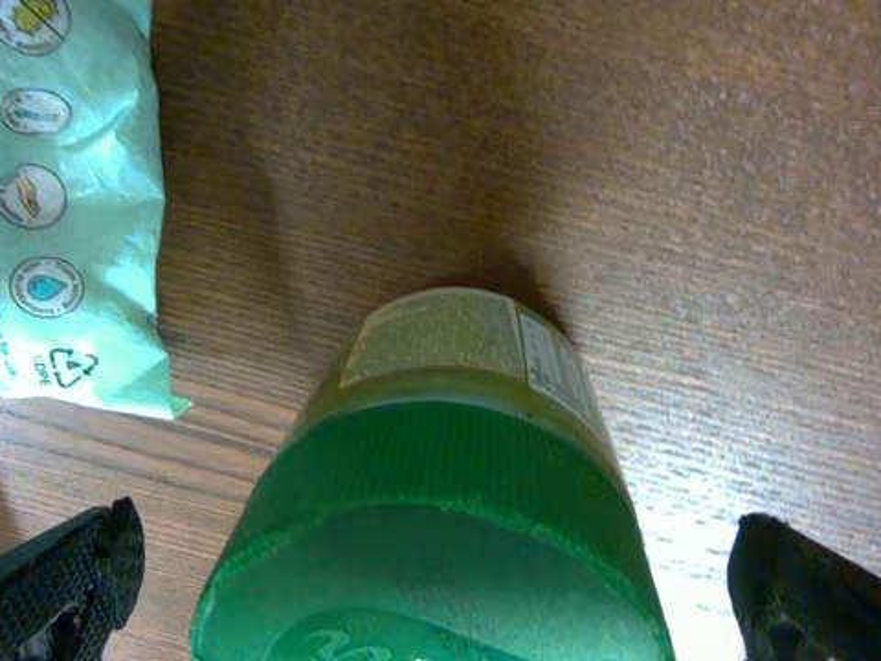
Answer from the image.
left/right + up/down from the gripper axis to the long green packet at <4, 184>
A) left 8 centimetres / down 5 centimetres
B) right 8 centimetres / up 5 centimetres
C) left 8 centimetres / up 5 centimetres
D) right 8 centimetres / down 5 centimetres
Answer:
C)
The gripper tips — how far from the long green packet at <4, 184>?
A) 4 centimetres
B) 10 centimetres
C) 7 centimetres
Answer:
B)
